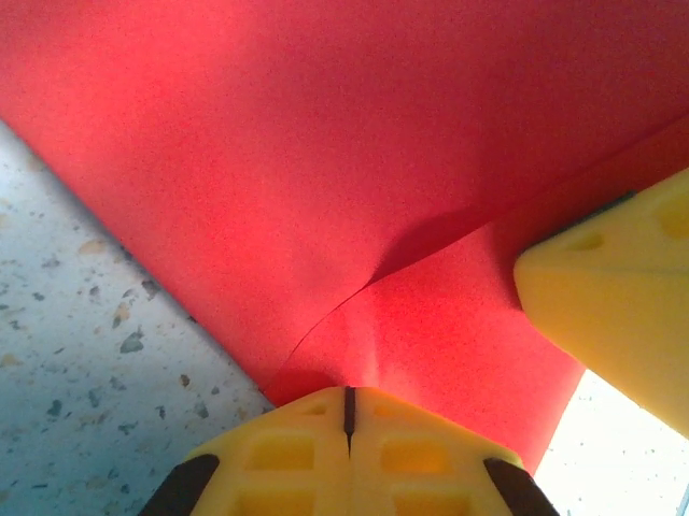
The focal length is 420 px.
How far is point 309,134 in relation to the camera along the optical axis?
80 millimetres

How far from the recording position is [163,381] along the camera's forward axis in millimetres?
76

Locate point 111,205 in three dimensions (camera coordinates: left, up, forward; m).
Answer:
(0.039, 0.009, 0.070)

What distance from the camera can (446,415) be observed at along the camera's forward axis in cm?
9.8

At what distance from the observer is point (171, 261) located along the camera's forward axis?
2.96 inches

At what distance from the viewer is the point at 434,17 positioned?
3.01 inches

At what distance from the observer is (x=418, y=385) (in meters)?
0.10

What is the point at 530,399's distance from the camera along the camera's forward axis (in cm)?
10.3

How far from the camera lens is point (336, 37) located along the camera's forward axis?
0.249 feet

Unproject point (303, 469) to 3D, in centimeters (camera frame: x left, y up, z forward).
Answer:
(0.7, -3.6, 7.1)

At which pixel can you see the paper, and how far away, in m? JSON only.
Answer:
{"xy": [323, 161], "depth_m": 0.082}

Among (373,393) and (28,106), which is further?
(373,393)

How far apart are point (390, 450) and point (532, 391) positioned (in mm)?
51

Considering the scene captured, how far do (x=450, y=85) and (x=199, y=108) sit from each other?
0.155 feet

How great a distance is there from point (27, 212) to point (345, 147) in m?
0.06

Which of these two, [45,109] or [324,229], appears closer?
[45,109]
